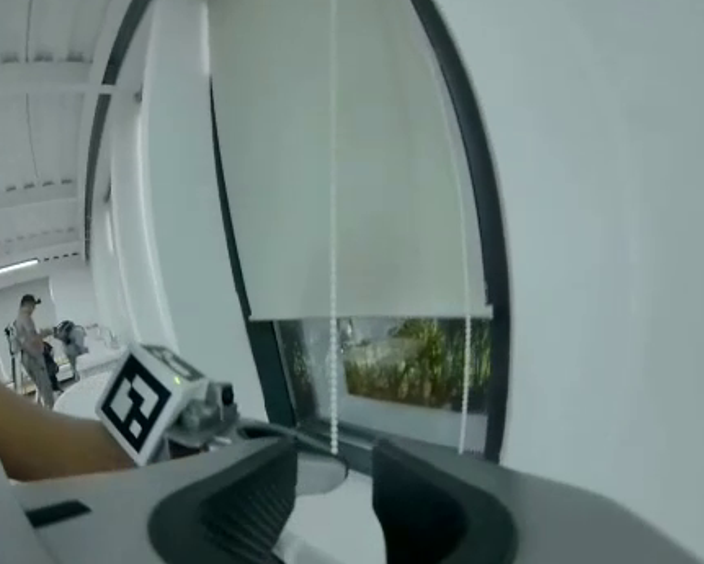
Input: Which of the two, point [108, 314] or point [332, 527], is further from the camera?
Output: point [108, 314]
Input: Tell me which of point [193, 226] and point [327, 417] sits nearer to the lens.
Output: point [193, 226]
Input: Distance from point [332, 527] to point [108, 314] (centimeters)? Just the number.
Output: 311.4
